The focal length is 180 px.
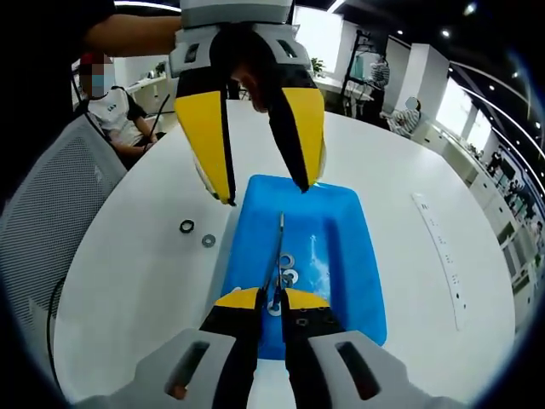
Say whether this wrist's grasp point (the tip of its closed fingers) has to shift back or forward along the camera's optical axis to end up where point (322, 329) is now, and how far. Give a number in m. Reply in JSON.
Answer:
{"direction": "back", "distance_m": 0.064}

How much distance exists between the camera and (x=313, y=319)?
6.9cm

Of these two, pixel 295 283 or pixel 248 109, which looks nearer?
pixel 295 283

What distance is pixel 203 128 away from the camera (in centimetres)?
6.2

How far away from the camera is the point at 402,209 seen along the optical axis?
26.8 cm

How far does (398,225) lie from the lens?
23.9 centimetres

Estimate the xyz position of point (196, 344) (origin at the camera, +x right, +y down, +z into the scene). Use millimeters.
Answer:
(-28, 49, 47)

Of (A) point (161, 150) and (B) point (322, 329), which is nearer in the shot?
(B) point (322, 329)

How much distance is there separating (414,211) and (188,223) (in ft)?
1.243

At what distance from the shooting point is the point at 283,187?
19.6 cm

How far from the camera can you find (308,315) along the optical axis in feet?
0.240

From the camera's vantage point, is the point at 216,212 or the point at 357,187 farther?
the point at 357,187

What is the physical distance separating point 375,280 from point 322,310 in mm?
75

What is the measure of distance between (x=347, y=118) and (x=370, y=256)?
62.9 cm

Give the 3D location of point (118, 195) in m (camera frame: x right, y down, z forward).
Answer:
(-0.255, -0.020, 0.214)

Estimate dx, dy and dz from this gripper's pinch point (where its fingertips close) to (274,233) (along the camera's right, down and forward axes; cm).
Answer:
(-0.3, -3.2, 7.9)

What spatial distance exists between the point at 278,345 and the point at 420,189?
437mm

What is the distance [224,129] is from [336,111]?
2.140 meters

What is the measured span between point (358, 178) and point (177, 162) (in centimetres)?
33.6

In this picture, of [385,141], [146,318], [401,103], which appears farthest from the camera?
[401,103]

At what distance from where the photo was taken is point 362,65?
44.08 inches

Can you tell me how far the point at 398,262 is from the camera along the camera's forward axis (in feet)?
0.628

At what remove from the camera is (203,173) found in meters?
0.066

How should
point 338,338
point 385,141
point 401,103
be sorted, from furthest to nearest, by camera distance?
point 401,103, point 385,141, point 338,338

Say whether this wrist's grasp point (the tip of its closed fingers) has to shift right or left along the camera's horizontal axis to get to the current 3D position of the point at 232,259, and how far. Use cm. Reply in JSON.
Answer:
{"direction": "left", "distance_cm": 3.5}

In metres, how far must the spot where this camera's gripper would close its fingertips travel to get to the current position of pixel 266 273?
0.046

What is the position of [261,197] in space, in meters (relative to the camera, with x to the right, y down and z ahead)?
(-0.014, -0.012, 0.203)
